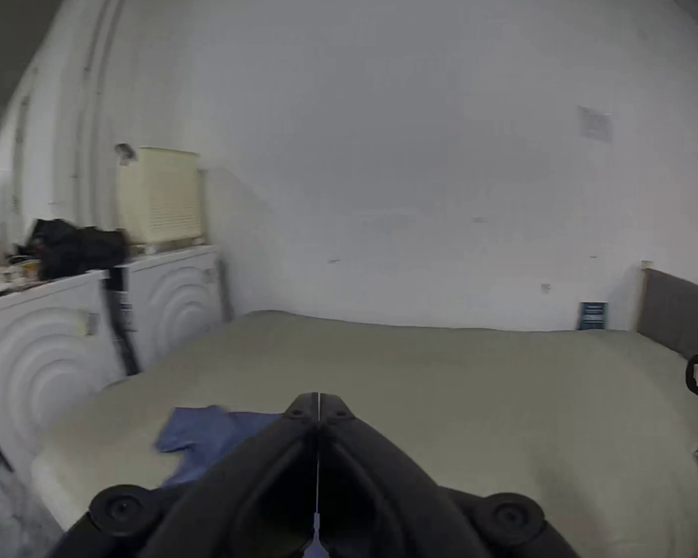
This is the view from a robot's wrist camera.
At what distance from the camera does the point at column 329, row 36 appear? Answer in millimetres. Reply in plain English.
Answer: From where the picture was taken, the point at column 329, row 36 is about 1037 millimetres away.
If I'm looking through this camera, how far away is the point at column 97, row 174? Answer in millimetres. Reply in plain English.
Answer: Looking through the camera, the point at column 97, row 174 is about 1152 millimetres away.
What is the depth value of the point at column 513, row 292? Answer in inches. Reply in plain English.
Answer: From the lens, the point at column 513, row 292 is about 44 inches away.
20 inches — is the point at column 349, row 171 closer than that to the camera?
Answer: no
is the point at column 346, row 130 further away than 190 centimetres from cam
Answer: no
